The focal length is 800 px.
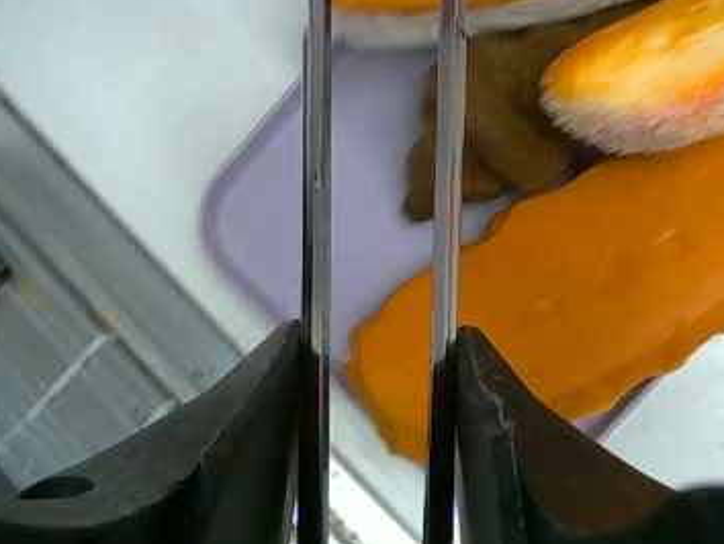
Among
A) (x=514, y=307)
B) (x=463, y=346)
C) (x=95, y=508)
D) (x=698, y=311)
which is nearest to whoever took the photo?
(x=95, y=508)

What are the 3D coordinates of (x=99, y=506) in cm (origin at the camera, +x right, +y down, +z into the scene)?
(-2.2, 1.9, 6.8)

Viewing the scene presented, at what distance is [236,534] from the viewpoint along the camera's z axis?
89 millimetres

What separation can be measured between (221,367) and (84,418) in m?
0.08

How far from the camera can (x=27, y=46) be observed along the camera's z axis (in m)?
0.44

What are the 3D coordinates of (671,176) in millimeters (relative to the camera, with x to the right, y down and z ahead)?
(128, -39, 322)

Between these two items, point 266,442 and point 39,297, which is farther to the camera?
point 39,297

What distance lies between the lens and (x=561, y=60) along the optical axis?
0.29 metres

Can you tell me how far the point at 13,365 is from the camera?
0.44 meters

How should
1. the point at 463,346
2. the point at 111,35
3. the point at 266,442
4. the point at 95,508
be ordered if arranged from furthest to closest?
the point at 111,35
the point at 463,346
the point at 266,442
the point at 95,508

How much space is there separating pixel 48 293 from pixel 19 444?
8.1 cm

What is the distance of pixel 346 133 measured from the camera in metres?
0.40

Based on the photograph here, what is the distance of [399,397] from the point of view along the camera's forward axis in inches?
13.46

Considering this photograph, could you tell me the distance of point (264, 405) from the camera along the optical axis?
0.11 metres

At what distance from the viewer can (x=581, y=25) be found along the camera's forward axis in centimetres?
32.4

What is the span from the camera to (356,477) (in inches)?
15.61

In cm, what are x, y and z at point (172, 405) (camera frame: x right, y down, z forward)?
(-9.8, 7.0, 42.7)

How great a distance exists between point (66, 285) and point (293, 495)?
1.147 feet

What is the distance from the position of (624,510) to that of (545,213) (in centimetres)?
28.0

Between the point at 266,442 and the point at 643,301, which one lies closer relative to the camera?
the point at 266,442

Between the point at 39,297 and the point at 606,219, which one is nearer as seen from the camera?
the point at 606,219

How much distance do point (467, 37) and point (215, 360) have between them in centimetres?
21.0

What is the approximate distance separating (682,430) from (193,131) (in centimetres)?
28.1
